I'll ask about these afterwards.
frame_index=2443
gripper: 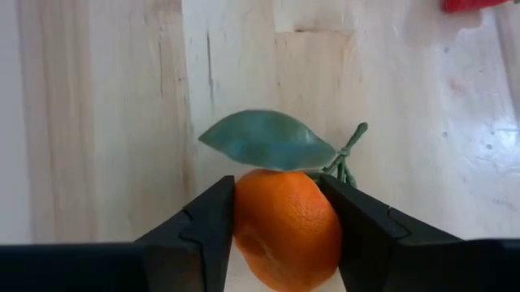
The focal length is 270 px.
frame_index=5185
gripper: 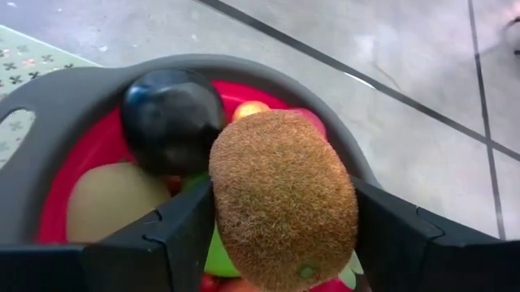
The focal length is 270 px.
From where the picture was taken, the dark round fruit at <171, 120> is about 5.0 inches away.
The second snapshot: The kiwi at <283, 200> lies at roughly 3.3 inches from the camera.
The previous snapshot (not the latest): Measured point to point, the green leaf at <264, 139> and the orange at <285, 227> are 1.3 inches apart.
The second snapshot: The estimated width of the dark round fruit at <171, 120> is 1.9 inches.
